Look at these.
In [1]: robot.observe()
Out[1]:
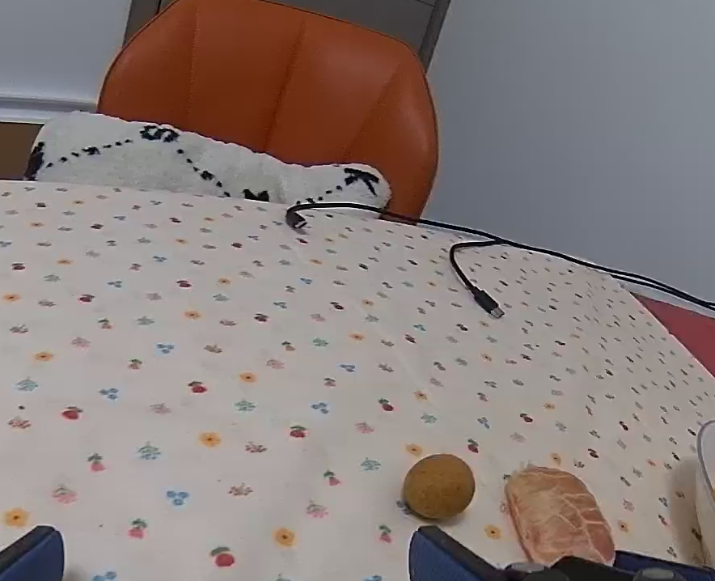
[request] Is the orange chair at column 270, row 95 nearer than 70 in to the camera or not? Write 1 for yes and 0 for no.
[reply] 1
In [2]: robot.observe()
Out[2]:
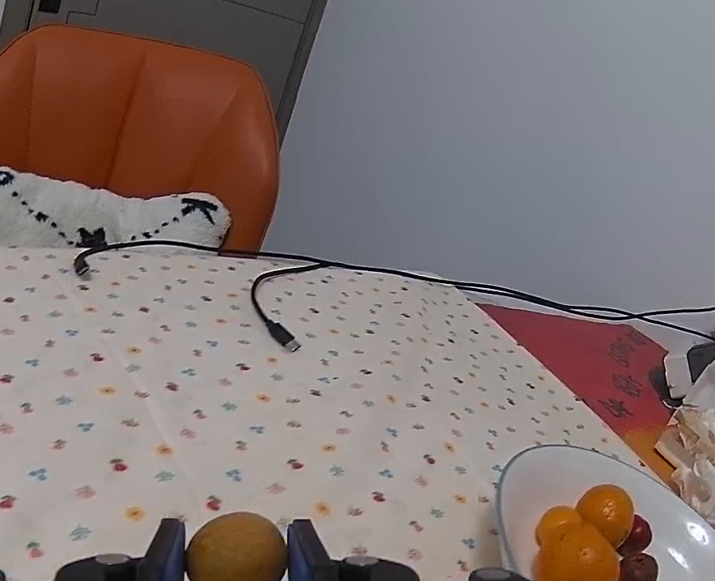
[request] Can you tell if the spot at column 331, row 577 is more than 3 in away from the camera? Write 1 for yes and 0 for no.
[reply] 1
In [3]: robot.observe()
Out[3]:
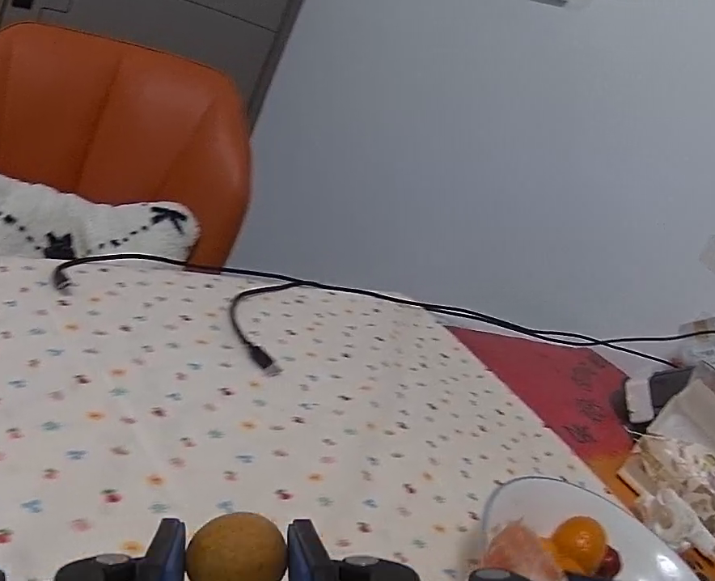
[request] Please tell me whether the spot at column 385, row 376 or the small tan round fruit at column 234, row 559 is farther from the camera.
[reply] The spot at column 385, row 376
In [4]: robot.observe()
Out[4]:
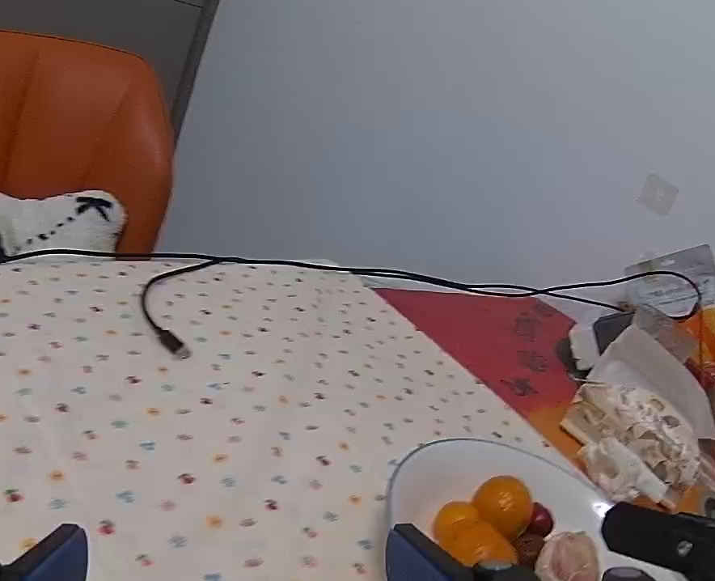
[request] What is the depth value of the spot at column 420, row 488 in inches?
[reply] 11.9 in
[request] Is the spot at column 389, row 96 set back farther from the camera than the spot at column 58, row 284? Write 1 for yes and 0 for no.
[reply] 1
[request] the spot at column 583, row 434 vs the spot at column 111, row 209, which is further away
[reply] The spot at column 111, row 209
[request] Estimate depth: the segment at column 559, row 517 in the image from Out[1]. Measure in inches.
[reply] 8.7 in
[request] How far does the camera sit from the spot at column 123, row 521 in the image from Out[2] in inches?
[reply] 8.3 in
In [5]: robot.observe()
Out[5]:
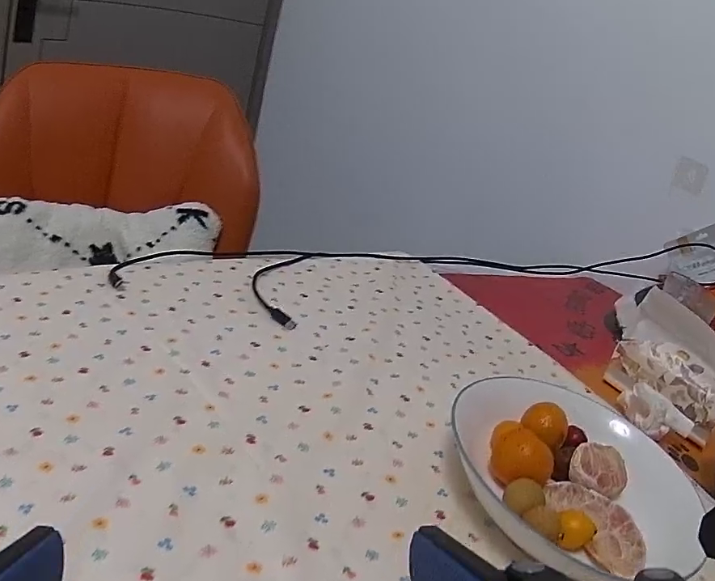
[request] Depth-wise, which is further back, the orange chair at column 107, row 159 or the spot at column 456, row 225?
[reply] The spot at column 456, row 225
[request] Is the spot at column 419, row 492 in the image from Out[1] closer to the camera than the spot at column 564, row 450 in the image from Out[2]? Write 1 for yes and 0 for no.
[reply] 1
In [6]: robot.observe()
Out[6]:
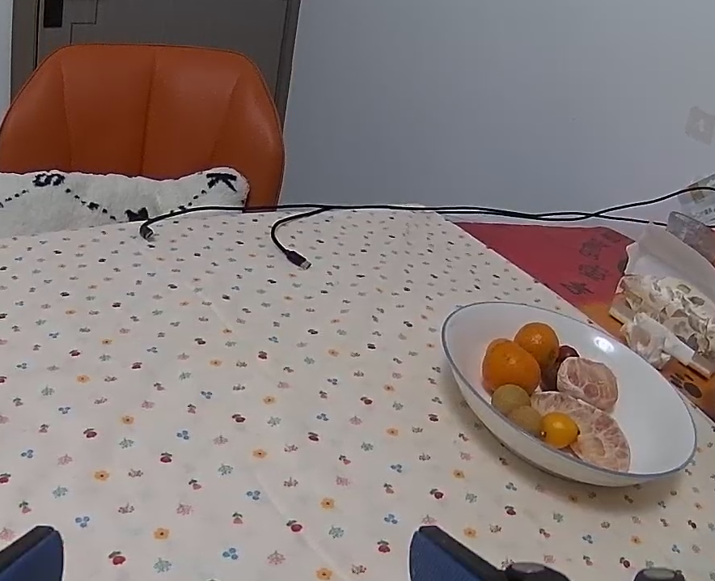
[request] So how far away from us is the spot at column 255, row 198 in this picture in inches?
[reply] 37.7 in
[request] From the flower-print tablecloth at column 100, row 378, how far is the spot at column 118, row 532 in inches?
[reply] 5.0 in
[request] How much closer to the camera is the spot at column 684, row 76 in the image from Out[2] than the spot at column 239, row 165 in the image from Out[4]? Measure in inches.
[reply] 26.6 in
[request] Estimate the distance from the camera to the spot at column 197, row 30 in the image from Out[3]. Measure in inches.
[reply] 60.9 in
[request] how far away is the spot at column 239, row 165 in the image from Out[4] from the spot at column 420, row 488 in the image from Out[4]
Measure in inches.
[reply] 54.4 in
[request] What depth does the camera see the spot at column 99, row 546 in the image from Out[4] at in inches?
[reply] 8.6 in
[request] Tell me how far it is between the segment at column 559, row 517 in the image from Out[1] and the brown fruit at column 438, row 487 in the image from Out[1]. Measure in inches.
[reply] 2.2 in
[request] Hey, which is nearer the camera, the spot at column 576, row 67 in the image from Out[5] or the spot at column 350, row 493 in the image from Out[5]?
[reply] The spot at column 350, row 493 in the image from Out[5]
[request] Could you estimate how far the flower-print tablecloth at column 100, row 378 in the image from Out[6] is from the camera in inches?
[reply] 13.8 in
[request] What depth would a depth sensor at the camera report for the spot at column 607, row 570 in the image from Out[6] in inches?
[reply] 11.7 in
